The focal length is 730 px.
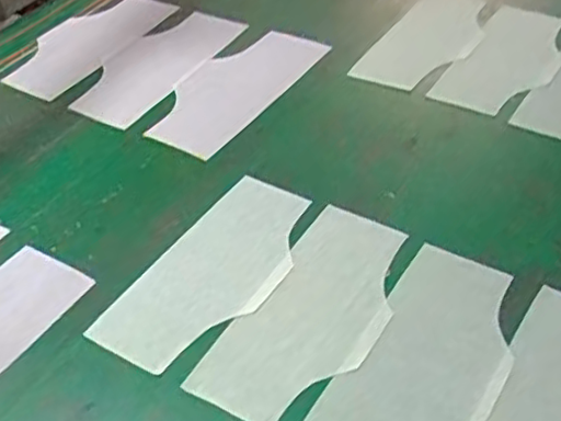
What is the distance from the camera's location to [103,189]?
93.8cm

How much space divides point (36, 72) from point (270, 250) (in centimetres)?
57.0

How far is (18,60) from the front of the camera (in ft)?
3.874

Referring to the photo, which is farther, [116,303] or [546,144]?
[546,144]

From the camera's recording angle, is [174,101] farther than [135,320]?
Yes

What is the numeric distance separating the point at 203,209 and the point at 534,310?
0.387 metres

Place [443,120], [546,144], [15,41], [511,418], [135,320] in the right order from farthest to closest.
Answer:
[15,41] > [443,120] > [546,144] > [135,320] > [511,418]

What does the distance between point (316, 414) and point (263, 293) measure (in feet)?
0.523

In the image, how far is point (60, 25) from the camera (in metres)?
1.274

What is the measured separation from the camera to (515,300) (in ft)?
2.524

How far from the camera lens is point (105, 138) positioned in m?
1.026

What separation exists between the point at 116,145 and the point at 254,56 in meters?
0.272

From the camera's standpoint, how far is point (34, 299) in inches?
30.46

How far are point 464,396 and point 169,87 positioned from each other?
25.72 inches

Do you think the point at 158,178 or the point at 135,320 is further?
the point at 158,178

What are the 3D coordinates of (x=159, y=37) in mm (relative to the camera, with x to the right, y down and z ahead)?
(-204, -291, 1226)

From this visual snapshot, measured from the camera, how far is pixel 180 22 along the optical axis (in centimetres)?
126.6

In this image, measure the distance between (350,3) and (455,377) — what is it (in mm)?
847

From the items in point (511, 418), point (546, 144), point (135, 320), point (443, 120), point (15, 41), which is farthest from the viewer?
point (15, 41)

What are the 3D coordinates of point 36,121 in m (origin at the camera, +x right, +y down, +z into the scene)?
(-0.359, -0.132, 1.065)

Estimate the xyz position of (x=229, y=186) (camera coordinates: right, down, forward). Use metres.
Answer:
(-0.063, -0.029, 0.904)

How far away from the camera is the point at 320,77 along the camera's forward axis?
1072 mm

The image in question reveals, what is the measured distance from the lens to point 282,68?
110.1 cm
